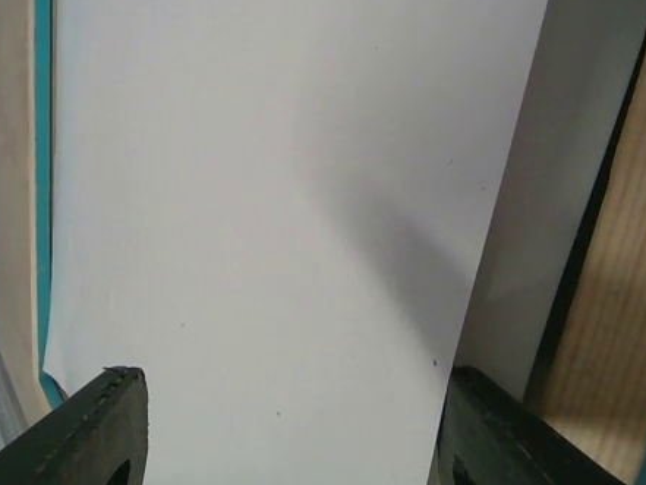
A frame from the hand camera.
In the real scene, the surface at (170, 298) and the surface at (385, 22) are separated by 15 cm, point to point.
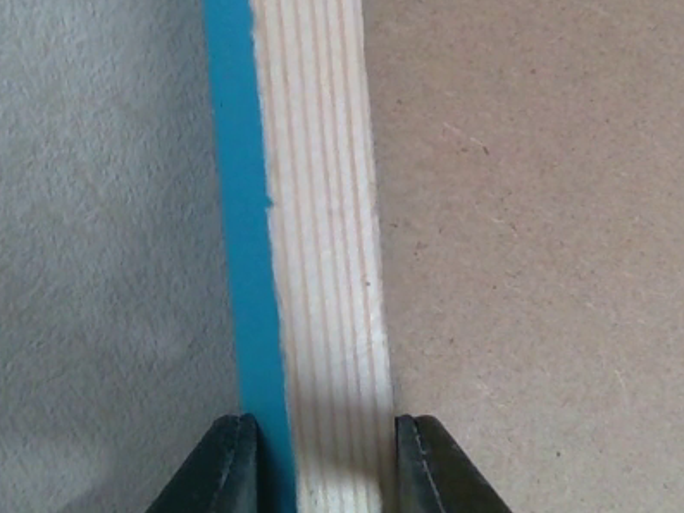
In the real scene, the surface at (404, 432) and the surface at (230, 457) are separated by 2 cm, point to point.
